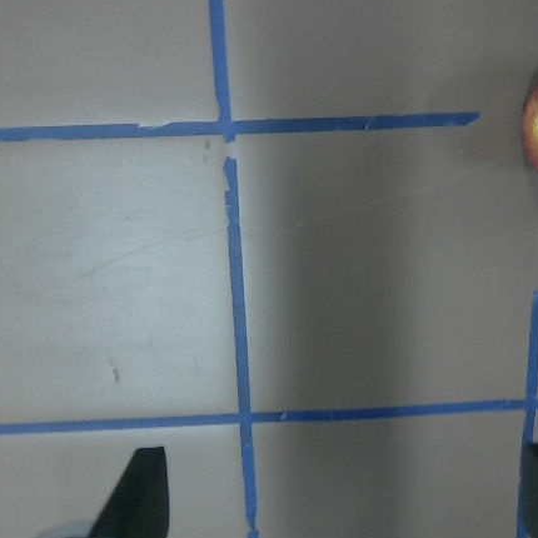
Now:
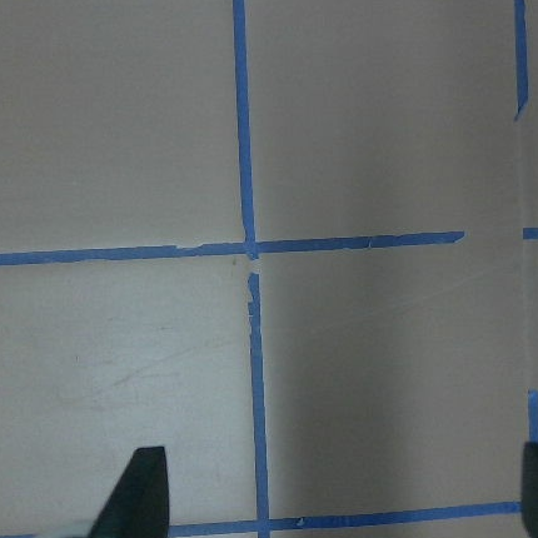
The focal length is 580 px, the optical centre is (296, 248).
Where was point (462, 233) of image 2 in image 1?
[476, 114]
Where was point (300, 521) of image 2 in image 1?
[283, 414]
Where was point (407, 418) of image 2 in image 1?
[399, 317]
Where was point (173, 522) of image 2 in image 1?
[151, 414]
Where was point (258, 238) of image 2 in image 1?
[234, 116]
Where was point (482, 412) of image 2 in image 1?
[481, 312]
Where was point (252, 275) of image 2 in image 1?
[228, 160]
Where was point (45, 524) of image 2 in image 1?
[19, 415]
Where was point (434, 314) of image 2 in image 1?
[437, 207]
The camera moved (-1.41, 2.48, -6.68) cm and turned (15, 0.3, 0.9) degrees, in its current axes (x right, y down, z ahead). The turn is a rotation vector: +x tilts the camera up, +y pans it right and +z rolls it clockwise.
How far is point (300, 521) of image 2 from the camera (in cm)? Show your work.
Match in image 1: (283, 414)
Lens distortion: small
Corrected for the turn = (283, 414) rotated by (-15, -0.3, -0.9) degrees = (282, 596)
Parallax in y = 596 - 521 = 75 px
Pixels from centre = 596 - 248 = 348 px
Depth = (focal length * move down - pixels from centre * move ahead) / parallax = (580 * 2.48 - 348 * (-6.68)) / 75 = (1438.4 - (-2324.64)) / 75 = 3763.04 / 75 = 50.2 cm
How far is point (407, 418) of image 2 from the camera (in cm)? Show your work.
Match in image 1: (399, 317)
Lens distortion: small
Corrected for the turn = (399, 317) rotated by (-15, -0.3, -0.9) degrees = (405, 478)
Parallax in y = 478 - 418 = 60 px
Pixels from centre = 478 - 248 = 230 px
Depth = (focal length * move down - pixels from centre * move ahead) / parallax = (580 * 2.48 - 230 * (-6.68)) / 60 = (1438.4 - (-1536.4)) / 60 = 2974.8 / 60 = 49.6 cm
